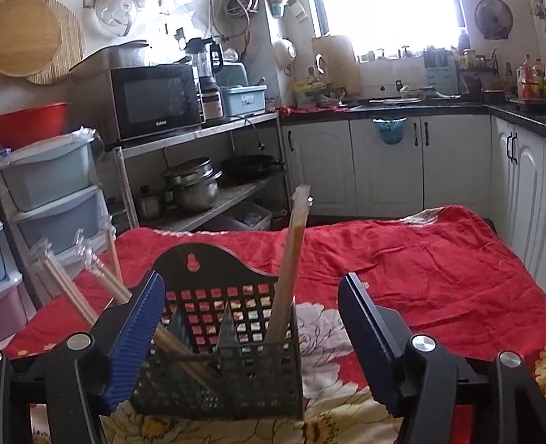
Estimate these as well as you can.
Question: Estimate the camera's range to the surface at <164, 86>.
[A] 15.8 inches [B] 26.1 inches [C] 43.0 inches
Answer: C

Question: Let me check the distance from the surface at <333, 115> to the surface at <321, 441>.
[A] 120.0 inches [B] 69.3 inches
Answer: B

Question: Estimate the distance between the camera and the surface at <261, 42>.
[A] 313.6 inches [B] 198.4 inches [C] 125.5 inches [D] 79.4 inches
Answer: D

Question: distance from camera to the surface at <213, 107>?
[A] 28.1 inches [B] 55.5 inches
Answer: B

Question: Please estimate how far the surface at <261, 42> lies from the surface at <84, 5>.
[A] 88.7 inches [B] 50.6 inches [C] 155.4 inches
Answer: B

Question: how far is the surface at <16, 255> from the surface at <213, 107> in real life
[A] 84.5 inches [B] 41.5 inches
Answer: B

